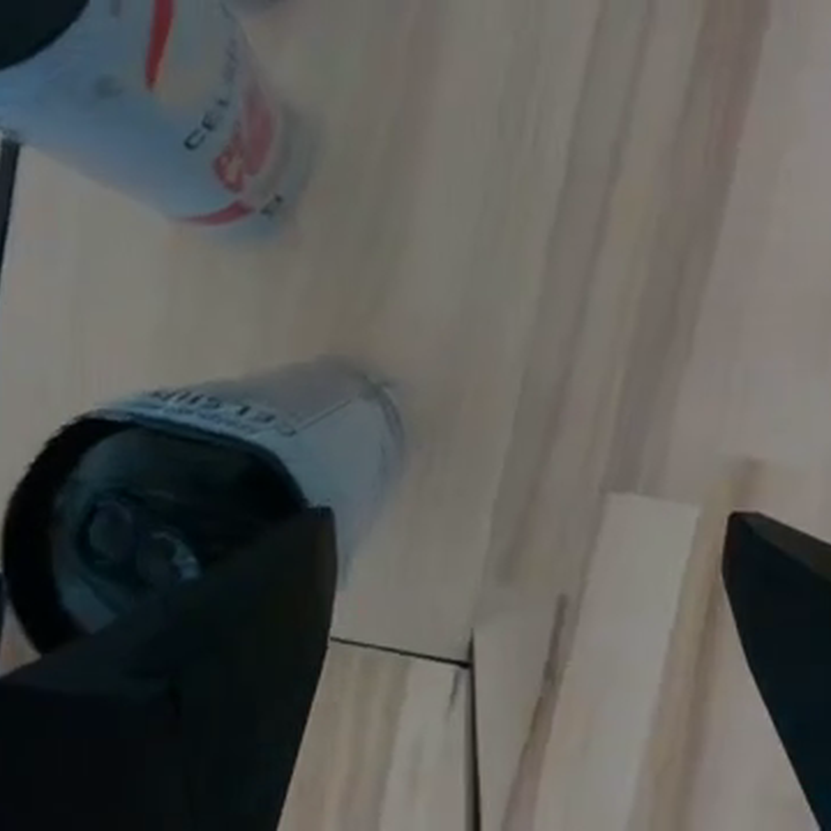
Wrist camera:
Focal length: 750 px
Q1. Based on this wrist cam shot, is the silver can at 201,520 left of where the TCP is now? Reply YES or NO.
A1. YES

